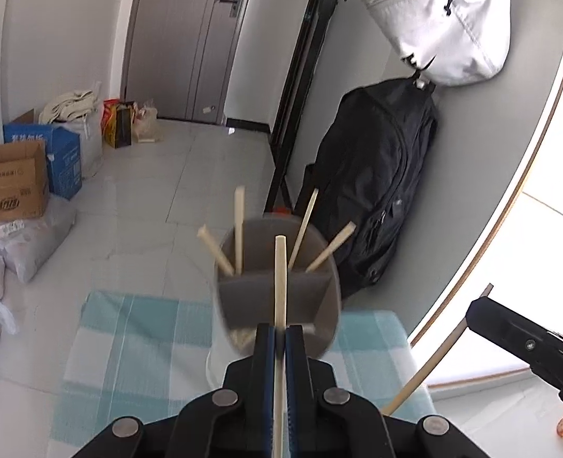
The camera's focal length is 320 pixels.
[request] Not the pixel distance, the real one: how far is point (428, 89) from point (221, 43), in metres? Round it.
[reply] Approximately 2.06 metres.
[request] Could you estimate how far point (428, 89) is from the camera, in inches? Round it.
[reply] Depth: 20 inches.
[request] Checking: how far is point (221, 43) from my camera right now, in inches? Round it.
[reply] The depth is 81 inches.
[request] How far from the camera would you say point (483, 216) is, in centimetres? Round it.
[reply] Point (483, 216) sits about 40 centimetres away.
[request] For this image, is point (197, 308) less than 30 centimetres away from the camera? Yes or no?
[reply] no
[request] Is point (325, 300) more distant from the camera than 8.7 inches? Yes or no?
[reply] yes
